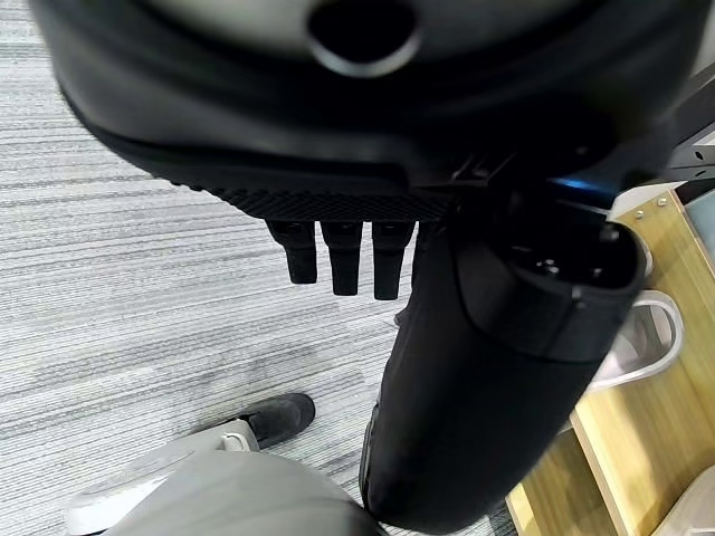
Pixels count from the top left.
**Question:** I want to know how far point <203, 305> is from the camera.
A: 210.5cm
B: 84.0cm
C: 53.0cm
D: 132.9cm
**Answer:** C

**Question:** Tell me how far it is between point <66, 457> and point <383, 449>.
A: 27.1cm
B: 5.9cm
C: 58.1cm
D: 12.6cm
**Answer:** C

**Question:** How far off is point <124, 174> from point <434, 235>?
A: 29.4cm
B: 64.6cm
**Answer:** B

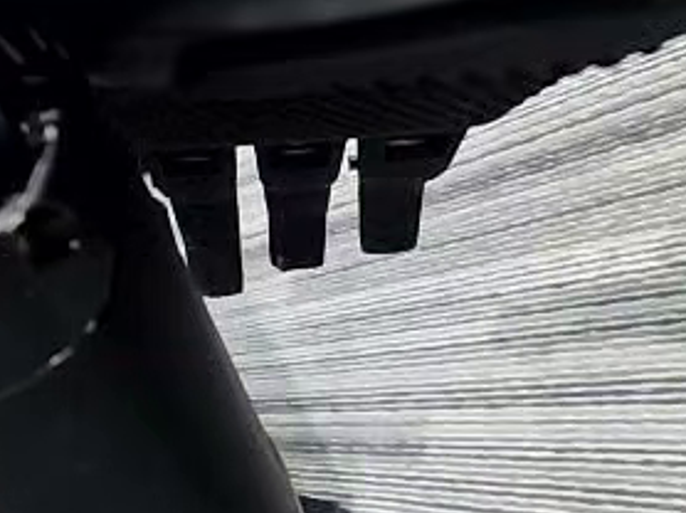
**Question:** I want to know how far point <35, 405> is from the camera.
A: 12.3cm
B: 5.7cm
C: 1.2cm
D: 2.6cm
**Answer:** B

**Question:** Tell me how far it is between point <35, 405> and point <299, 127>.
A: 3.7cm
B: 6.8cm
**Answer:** A

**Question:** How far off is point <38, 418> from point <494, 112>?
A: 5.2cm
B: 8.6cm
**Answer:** A

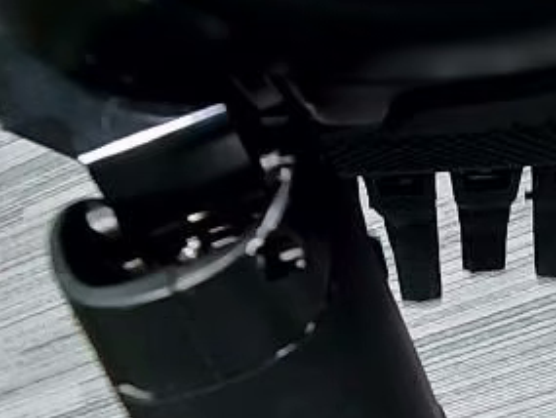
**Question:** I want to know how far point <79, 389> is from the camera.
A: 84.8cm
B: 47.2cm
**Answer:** A

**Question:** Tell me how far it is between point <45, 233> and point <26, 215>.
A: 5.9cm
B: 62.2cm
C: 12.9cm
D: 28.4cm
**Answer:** A

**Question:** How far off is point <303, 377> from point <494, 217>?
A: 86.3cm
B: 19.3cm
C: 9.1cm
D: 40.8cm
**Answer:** C

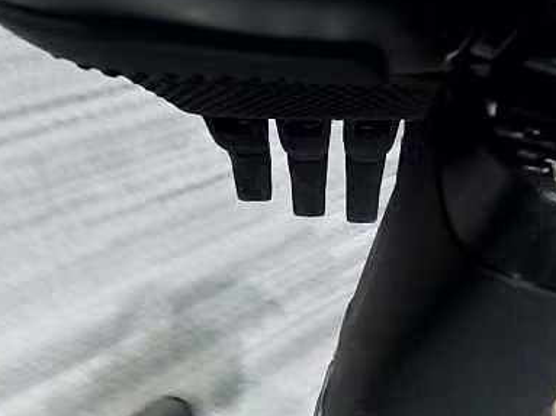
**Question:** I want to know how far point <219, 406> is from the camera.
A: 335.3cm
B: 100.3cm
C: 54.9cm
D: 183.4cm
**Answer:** C

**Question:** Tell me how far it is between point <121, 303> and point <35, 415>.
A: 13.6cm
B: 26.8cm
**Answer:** A

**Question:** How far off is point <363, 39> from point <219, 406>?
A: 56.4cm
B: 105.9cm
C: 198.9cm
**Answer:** A

